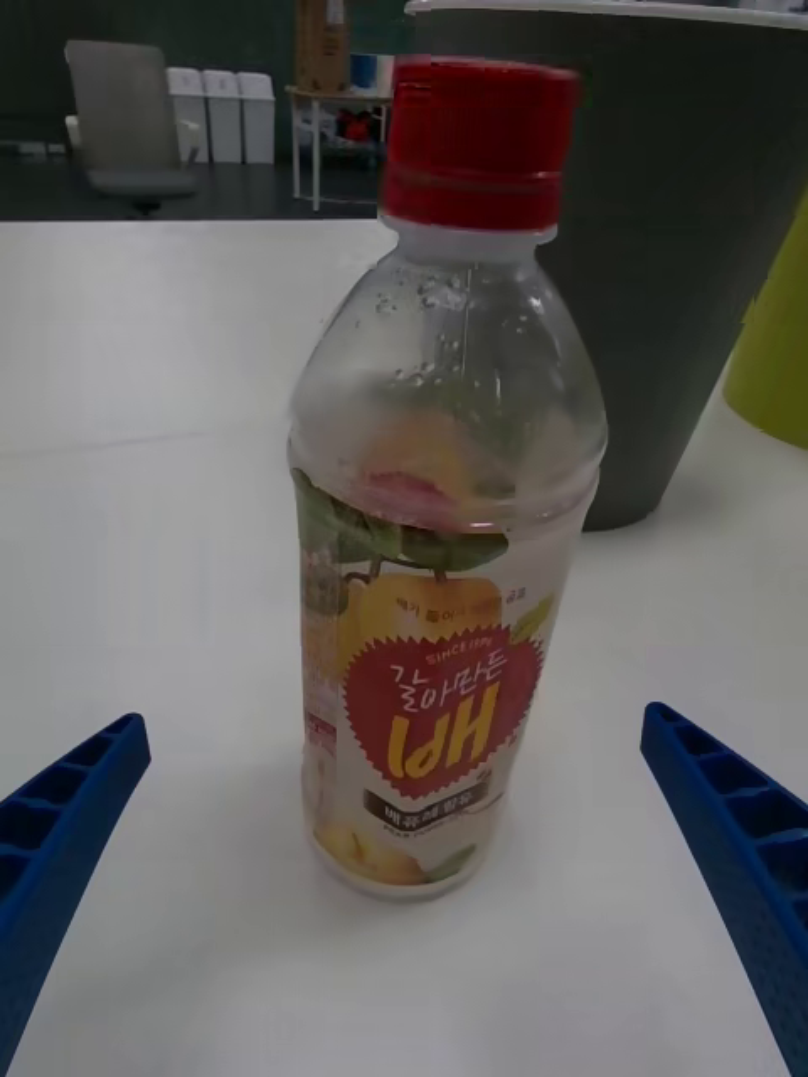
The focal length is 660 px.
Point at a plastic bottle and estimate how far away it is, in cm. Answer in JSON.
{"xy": [445, 458], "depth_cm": 11.8}
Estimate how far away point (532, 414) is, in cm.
12.0
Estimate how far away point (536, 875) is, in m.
0.214
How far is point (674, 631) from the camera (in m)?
0.310
